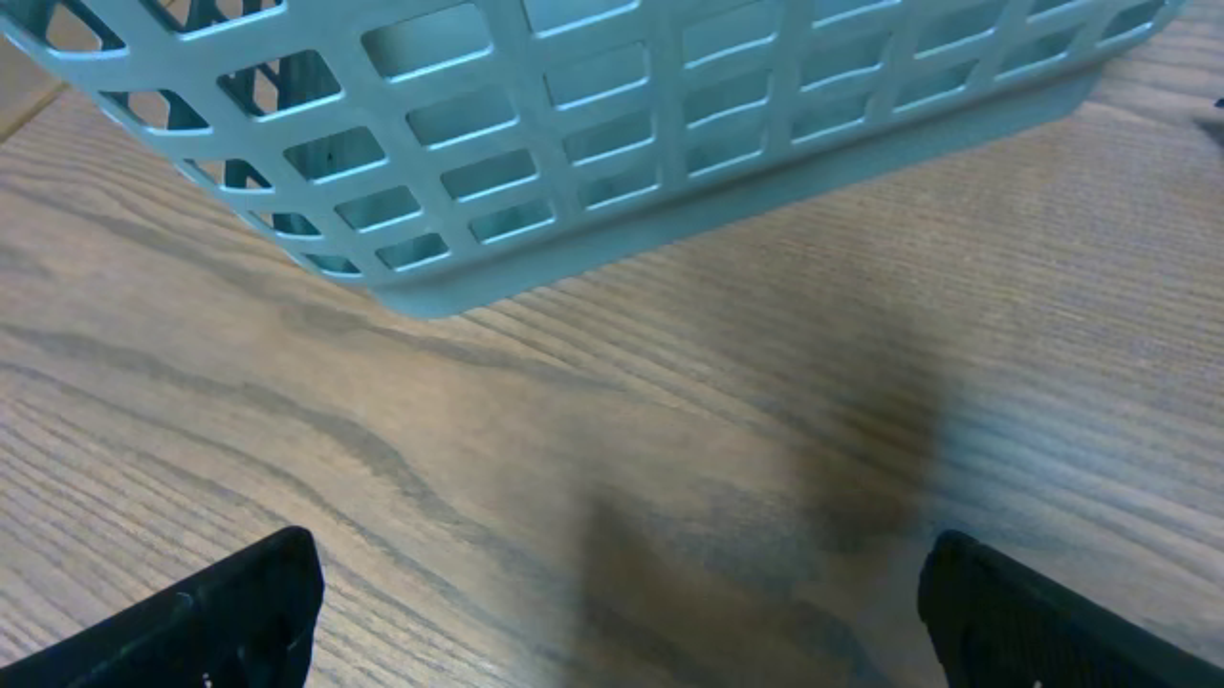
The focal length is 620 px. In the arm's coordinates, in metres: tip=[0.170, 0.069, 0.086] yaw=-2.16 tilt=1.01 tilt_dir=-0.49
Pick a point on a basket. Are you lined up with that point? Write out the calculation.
Basket: pixel (469, 146)
Where the gripper would land if lowered vertically: (663, 637)
Error right in the picture: about -0.040 m
Error up in the picture: about 0.108 m
Picture right, in the arm's axes = (cos(yaw), sin(yaw)) = (cos(-2.16), sin(-2.16)) = (-0.556, -0.831)
Picture up, in the arm's axes = (-sin(yaw), cos(yaw)) = (0.831, -0.556)
Move = error right * picture right + error up * picture up = -0.040 * (-0.556, -0.831) + 0.108 * (0.831, -0.556) = (0.112, -0.027) m
Target = tip + move = (0.170, 0.069) + (0.112, -0.027) = (0.282, 0.042) m
Distance to move = sqrt(0.112^2 + (-0.027)^2) = 0.115 m
Lined up (within 0.02 m)? 0.115 >= 0.02, so no
